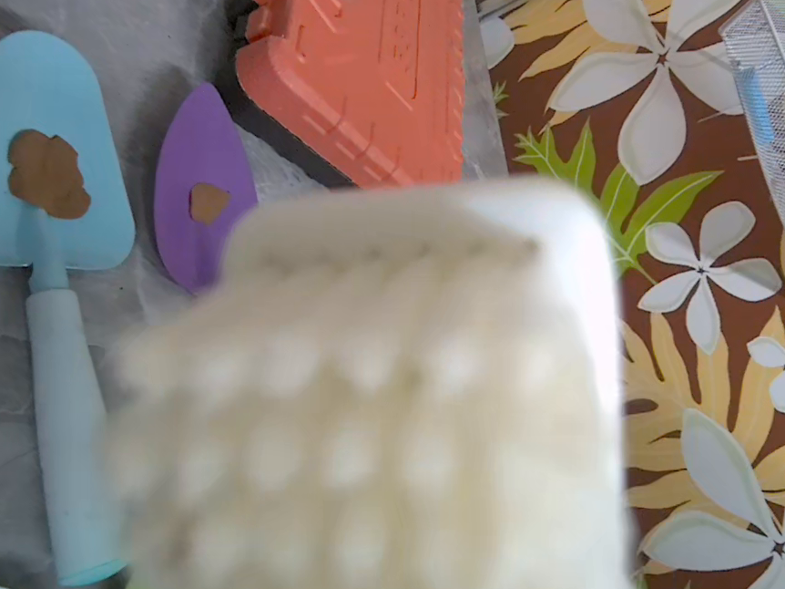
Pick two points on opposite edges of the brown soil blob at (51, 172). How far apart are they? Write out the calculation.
Real span ≈ 2.8 cm
Edge pixels: (34, 205), (67, 143)
Span in the image = √((67 - 34)² + (205 - 143)²) = 70 px
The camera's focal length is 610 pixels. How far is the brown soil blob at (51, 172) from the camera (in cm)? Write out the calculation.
Distance = focal length × real span / span in the image = 610 × 2.8 / 70 = 24.4 cm
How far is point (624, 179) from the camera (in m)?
0.72
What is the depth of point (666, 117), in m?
0.70
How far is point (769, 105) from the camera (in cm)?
53.6
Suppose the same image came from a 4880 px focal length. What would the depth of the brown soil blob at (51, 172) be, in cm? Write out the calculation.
Distance = focal length × real span / span in the image = 4880 × 2.8 / 70 = 195.2 cm
